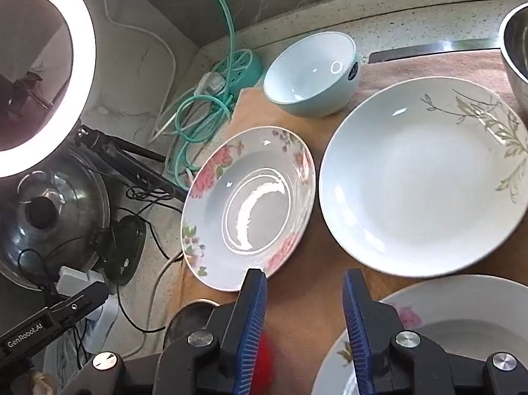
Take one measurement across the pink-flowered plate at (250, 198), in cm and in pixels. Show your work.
Actual size ~ 17.7 cm
Opposite edges: (211, 287), (283, 129)
Apparent size = sqrt((283 - 211)**2 + (287 - 129)**2) = 174 px
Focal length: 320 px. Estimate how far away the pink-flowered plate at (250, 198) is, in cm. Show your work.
Distance from the camera = focal length * actual size / apparent size = 320 * 17.7 / 174 = 32.6 cm
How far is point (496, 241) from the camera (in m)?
0.185
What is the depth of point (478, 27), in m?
0.339
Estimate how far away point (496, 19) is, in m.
0.329
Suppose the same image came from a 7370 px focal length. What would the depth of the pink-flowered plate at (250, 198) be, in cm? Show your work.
Distance from the camera = focal length * actual size / apparent size = 7370 * 17.7 / 174 = 749.7 cm
